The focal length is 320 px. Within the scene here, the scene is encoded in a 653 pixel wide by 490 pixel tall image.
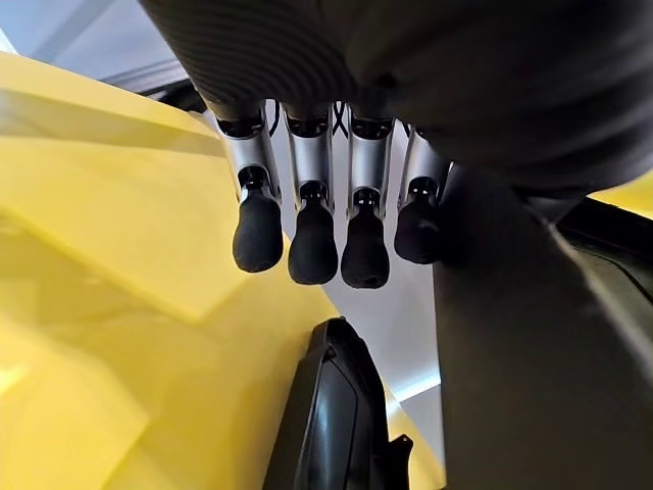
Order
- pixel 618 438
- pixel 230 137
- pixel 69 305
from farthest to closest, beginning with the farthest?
pixel 69 305 > pixel 230 137 > pixel 618 438

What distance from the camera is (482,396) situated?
7.1cm

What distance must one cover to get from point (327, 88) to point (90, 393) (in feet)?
0.461

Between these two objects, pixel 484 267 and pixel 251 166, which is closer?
pixel 484 267

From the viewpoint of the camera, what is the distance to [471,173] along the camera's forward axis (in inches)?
3.88

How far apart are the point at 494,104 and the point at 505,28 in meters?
0.013

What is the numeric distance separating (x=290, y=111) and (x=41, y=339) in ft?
0.423

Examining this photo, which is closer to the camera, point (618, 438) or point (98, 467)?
point (618, 438)

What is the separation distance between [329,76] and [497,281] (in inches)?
2.40

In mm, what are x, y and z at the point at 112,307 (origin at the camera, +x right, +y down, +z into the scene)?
(-110, 22, 160)

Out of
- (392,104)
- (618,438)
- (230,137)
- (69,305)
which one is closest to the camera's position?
(618,438)

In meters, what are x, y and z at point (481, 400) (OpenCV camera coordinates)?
(0.032, 0.030, 0.071)

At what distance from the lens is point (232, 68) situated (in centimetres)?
7.3

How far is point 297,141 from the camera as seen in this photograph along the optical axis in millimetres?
124

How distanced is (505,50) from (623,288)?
0.059m

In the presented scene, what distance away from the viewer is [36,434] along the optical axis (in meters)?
0.104

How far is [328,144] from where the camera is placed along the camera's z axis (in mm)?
128

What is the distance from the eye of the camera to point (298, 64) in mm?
69

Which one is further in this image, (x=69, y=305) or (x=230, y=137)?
(x=69, y=305)

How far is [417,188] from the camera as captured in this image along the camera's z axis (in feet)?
0.376

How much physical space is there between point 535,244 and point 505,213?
1.4 cm

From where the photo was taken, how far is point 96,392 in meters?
0.127

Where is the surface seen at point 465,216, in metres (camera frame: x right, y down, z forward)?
(0.039, -0.014, 0.095)
